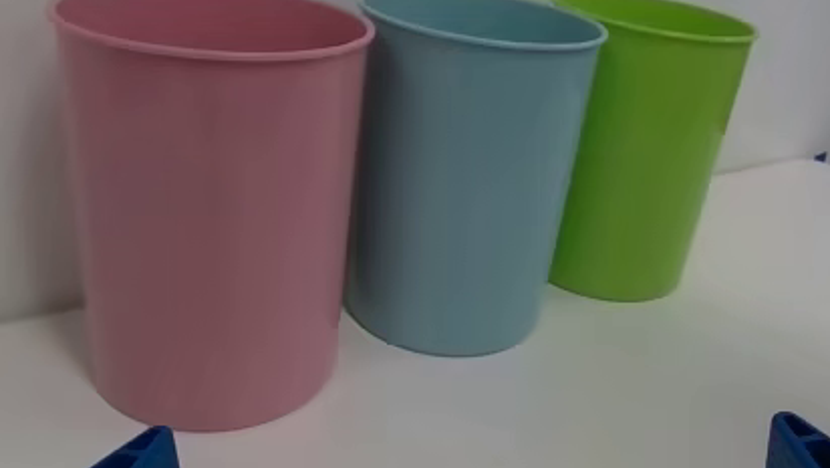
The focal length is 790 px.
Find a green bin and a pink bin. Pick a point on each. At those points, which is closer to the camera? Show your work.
Green bin: pixel (663, 97), depth ≈ 57.3 cm
Pink bin: pixel (212, 172), depth ≈ 38.2 cm
Comparison: 38.2 < 57.3
Closer to the camera: pink bin
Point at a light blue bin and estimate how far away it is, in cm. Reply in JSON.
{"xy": [468, 146], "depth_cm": 48.1}
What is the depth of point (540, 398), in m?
0.519
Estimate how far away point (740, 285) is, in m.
0.705
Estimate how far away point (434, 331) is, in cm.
53.9
